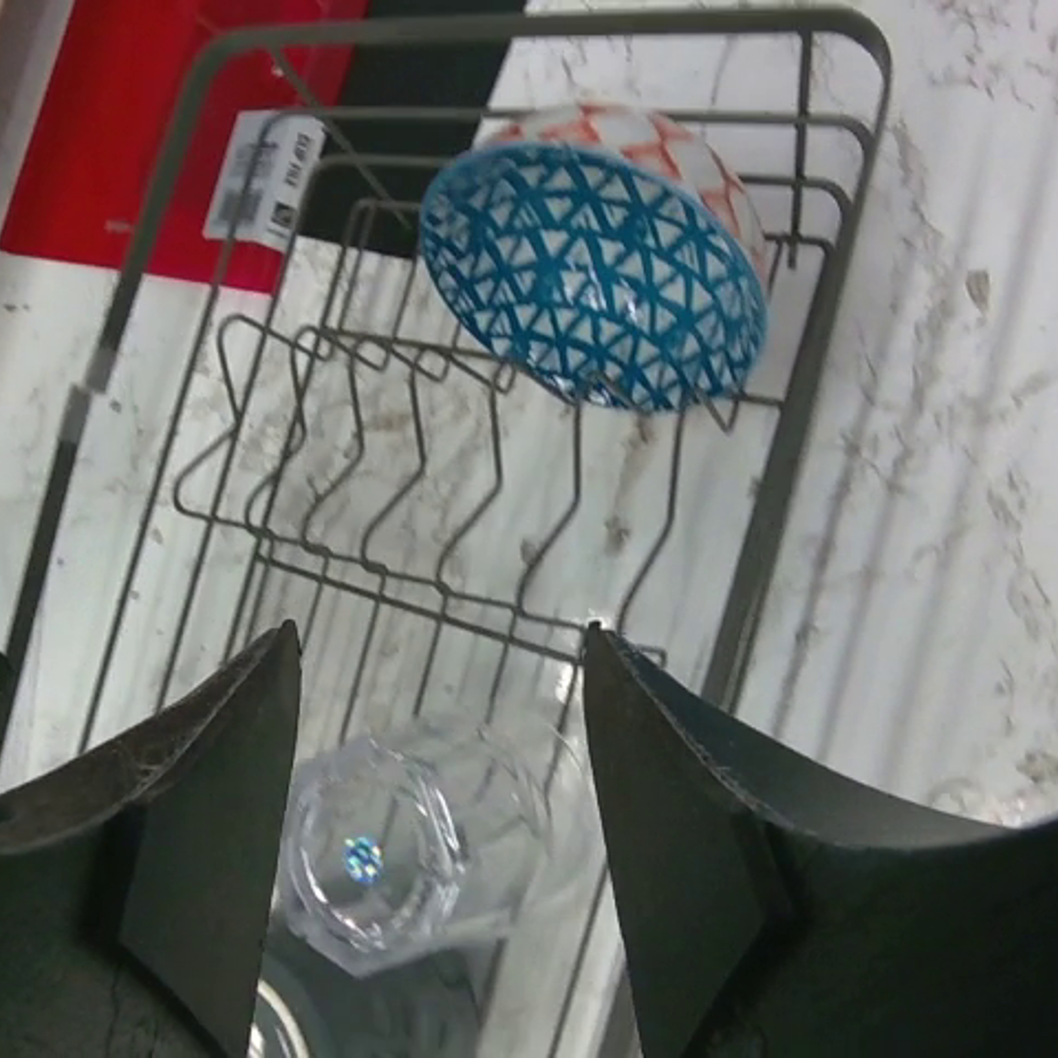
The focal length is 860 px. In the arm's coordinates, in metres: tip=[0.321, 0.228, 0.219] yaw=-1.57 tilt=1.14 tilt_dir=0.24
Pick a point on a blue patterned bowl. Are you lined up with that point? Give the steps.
Blue patterned bowl: pixel (585, 265)
Where the gripper would land if lowered vertically: (687, 687)
Error right in the picture ≈ -0.018 m
Error up in the picture ≈ 0.155 m
Picture right, in the arm's axes = (cos(yaw), sin(yaw)) = (cos(-1.57), sin(-1.57)) = (0.001, -1.000)
Picture up, in the arm's axes = (-sin(yaw), cos(yaw)) = (1.000, 0.001)
Move = error right * picture right + error up * picture up = -0.018 * (0.001, -1.000) + 0.155 * (1.000, 0.001) = (0.155, 0.018) m
New position = tip + move = (0.321, 0.228) + (0.155, 0.018) = (0.476, 0.246) m
Length of the move = sqrt(0.155^2 + 0.018^2) = 0.156 m
Lined up (within 0.02 m)? 0.156 >= 0.02, so no
